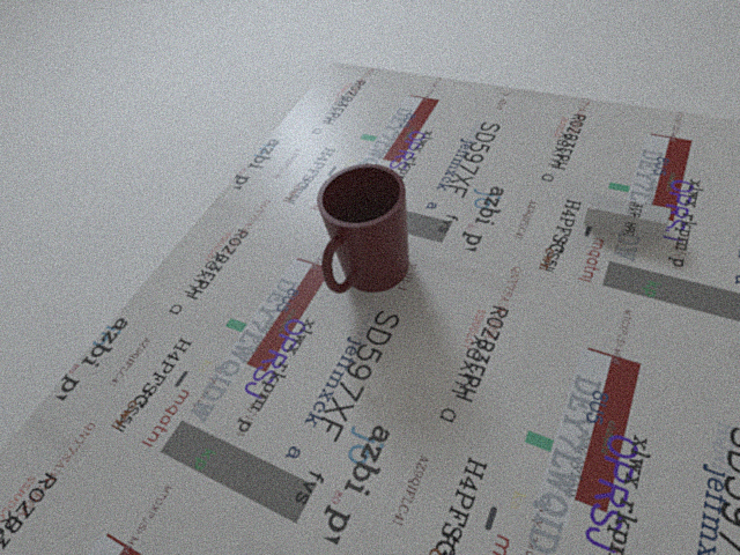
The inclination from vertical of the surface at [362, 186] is 3°.
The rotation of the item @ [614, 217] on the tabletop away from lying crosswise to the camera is 26°.
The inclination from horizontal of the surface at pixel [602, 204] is 1°.
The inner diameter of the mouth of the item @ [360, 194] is 2.9 in.
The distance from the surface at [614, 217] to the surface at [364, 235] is 10.2 in.
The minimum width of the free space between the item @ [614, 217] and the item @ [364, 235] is 7.3 in.
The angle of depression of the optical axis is 52°.
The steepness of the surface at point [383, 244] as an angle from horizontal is 87°.
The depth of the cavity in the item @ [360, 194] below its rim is 3.9 in.
